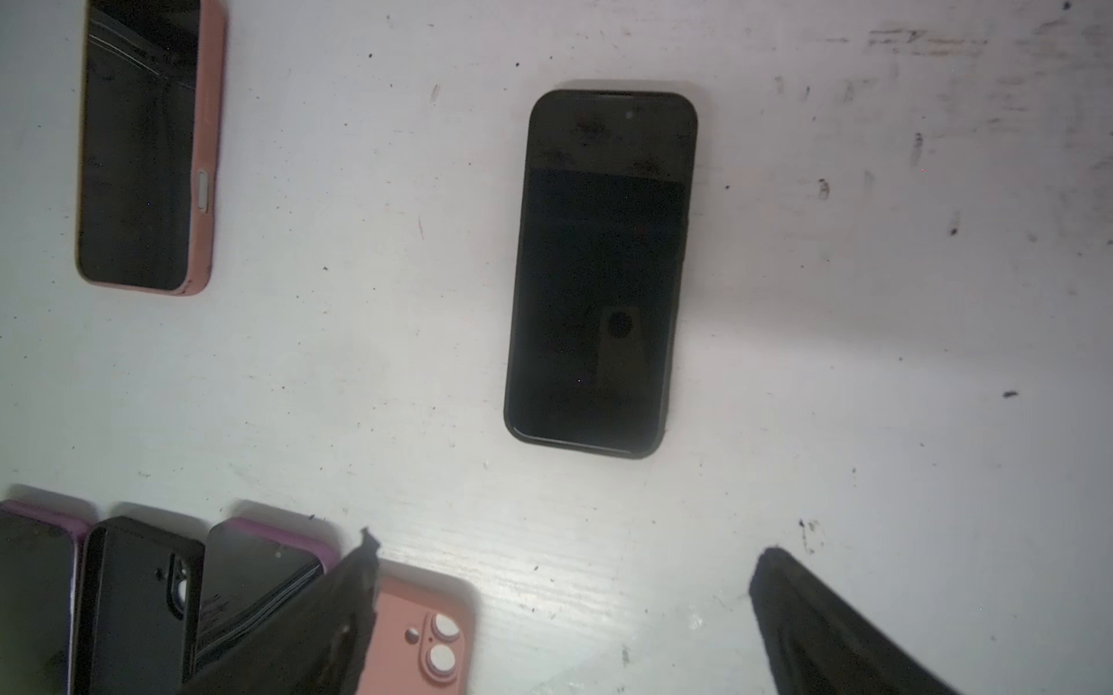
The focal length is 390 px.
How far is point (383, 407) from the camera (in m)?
0.201
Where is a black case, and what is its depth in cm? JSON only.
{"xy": [602, 271], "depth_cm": 17.9}
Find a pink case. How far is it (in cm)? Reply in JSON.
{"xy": [144, 143], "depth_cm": 20.3}
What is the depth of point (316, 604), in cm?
7.9
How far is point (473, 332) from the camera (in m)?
0.194
